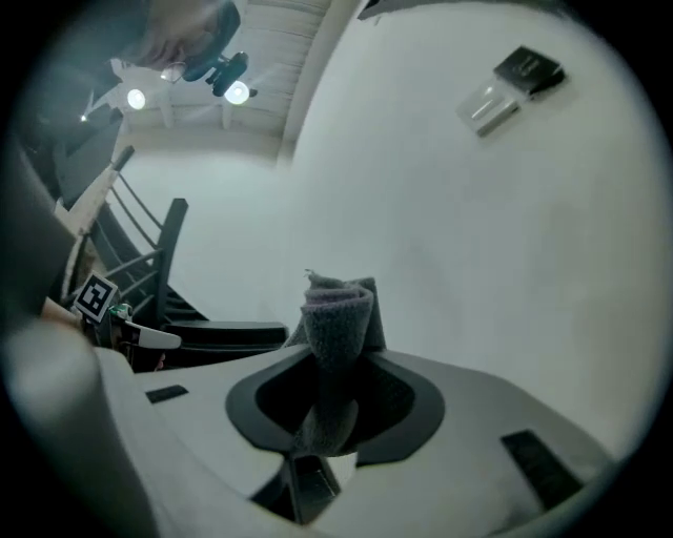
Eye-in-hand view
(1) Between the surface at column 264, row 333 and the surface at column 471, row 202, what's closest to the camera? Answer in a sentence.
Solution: Of the surface at column 264, row 333 and the surface at column 471, row 202, the camera is closer to the surface at column 471, row 202.
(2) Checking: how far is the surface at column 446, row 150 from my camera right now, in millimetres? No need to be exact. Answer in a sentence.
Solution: From the viewpoint of this photo, the surface at column 446, row 150 is 201mm away.
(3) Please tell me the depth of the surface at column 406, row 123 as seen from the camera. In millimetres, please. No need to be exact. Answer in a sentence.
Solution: The camera is separated from the surface at column 406, row 123 by 273mm.
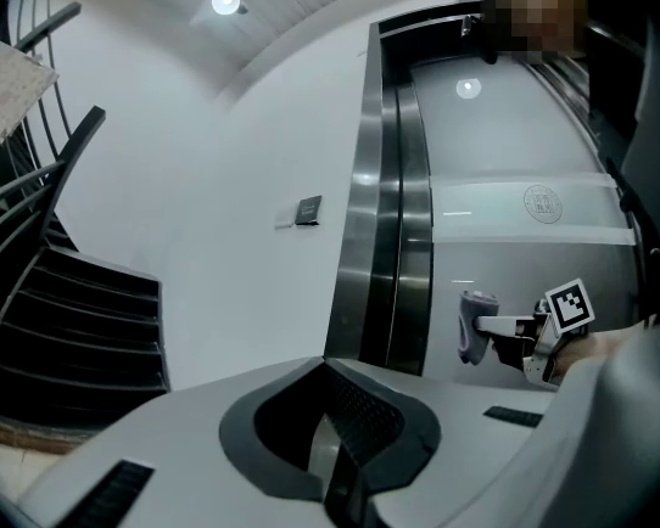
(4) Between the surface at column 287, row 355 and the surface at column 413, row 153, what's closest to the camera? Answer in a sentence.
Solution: Of the surface at column 287, row 355 and the surface at column 413, row 153, the camera is closer to the surface at column 287, row 355.
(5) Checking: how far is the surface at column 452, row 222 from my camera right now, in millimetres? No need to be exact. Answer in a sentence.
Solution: From the viewpoint of this photo, the surface at column 452, row 222 is 474mm away.
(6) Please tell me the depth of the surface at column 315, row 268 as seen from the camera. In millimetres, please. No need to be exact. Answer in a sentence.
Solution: The camera is separated from the surface at column 315, row 268 by 463mm.
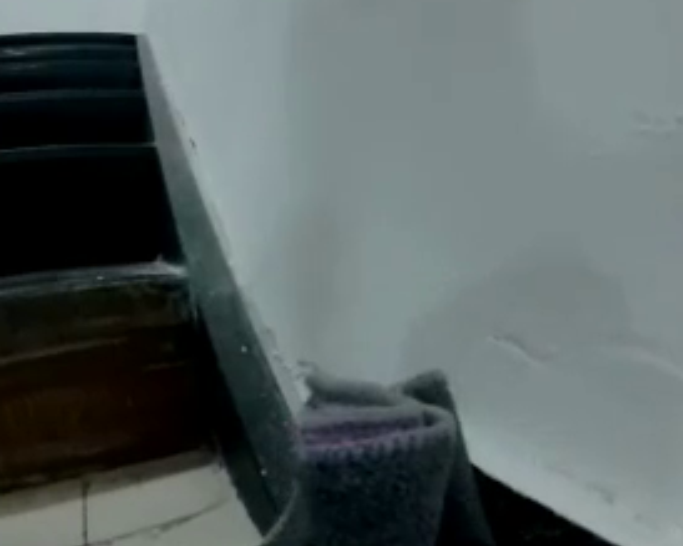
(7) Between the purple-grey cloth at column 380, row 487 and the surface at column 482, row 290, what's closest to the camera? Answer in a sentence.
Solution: Of the purple-grey cloth at column 380, row 487 and the surface at column 482, row 290, the camera is closer to the purple-grey cloth at column 380, row 487.
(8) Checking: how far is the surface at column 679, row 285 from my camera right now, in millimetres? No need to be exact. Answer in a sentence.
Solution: From the viewpoint of this photo, the surface at column 679, row 285 is 72mm away.
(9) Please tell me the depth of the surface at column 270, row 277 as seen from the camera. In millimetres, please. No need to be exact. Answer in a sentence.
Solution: The camera is separated from the surface at column 270, row 277 by 254mm.
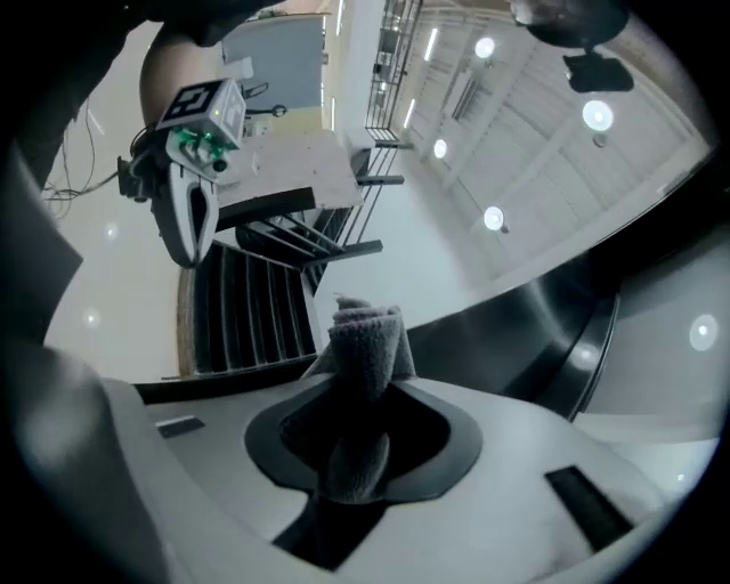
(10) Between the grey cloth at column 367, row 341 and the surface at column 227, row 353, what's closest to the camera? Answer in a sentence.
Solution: Of the grey cloth at column 367, row 341 and the surface at column 227, row 353, the camera is closer to the grey cloth at column 367, row 341.
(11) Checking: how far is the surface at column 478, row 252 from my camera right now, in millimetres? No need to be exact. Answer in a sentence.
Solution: From the viewpoint of this photo, the surface at column 478, row 252 is 4163mm away.
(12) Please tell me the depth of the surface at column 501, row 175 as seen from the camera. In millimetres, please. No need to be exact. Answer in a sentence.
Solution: The camera is separated from the surface at column 501, row 175 by 3038mm.
